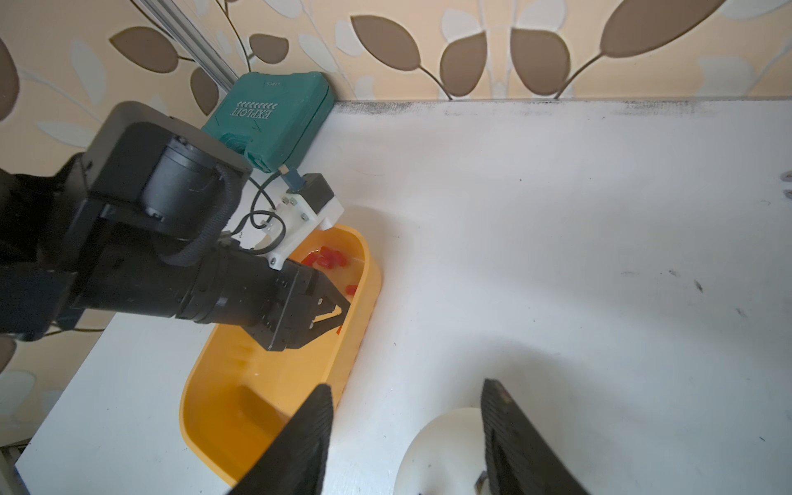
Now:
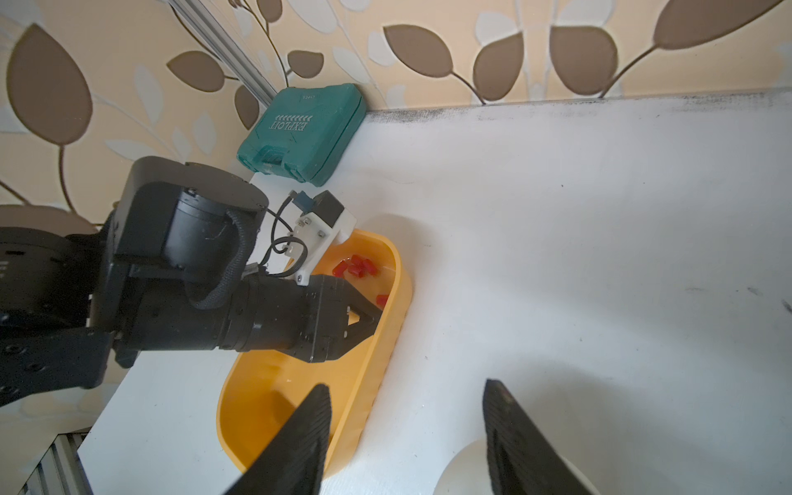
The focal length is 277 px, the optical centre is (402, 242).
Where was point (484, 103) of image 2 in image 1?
[451, 98]
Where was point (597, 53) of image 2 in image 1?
[552, 56]
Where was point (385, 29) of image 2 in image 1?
[352, 18]
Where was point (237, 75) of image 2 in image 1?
[193, 56]
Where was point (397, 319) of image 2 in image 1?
[366, 308]
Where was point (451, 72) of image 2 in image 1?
[418, 66]
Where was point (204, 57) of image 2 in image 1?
[154, 34]
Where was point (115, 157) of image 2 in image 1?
[50, 141]
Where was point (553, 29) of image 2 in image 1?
[513, 31]
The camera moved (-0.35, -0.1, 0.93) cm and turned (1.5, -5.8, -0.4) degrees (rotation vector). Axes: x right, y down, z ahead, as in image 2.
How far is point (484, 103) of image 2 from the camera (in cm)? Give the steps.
In image 1: (451, 98)
Lens distortion: small, but non-square pixels can throw off triangulation
Depth ~ 44.8 cm
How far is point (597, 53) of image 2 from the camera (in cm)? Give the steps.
In image 1: (552, 56)
Lens distortion: small, but non-square pixels can throw off triangulation
Depth ~ 33.4 cm
